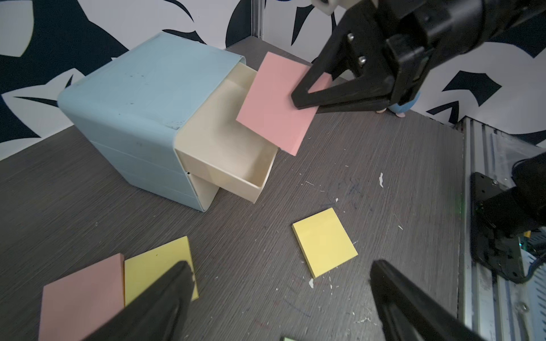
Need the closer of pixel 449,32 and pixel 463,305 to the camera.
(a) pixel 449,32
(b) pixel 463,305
a
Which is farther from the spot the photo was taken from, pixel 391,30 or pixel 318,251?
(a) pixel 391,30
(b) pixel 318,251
b
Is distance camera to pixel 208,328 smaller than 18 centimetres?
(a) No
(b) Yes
a
